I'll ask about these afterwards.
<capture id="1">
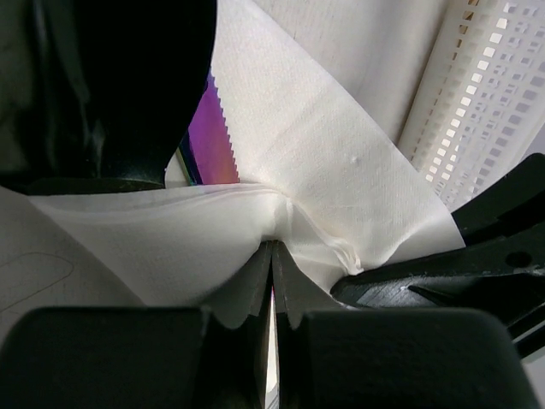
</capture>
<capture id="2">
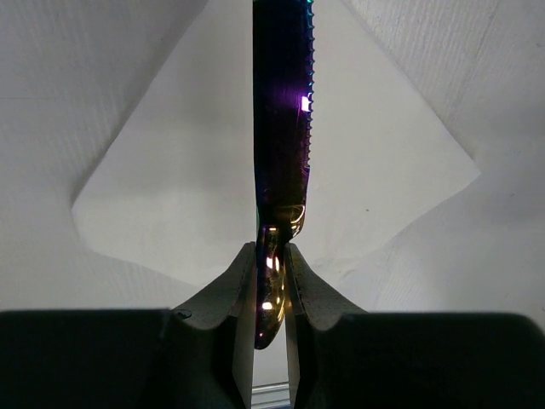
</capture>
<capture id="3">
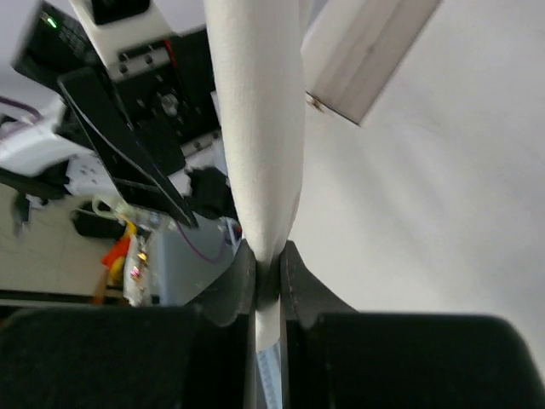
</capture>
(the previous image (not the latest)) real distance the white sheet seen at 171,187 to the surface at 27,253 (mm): 108
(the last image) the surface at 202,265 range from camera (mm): 804
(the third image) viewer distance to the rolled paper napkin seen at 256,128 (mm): 97
